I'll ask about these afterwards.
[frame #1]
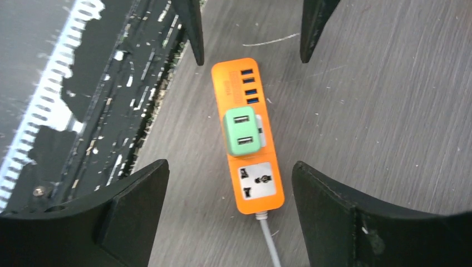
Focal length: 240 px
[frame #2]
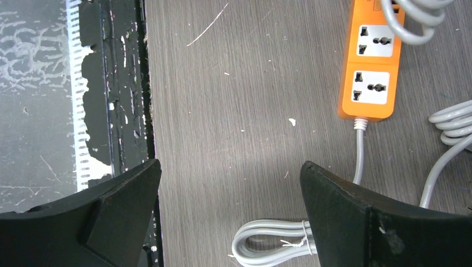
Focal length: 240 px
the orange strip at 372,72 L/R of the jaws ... right
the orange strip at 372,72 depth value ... 25 centimetres
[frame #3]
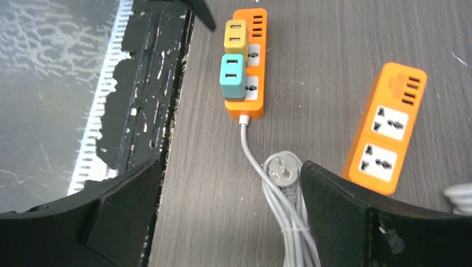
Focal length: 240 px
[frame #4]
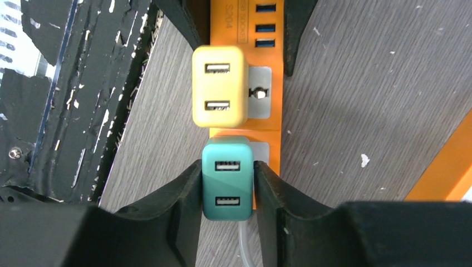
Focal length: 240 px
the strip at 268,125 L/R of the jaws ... right
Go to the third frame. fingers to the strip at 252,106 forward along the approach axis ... 14 centimetres
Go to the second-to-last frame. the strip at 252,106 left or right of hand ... right
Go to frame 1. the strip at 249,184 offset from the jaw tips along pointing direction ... 4 centimetres
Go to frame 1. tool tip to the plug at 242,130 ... 6 centimetres
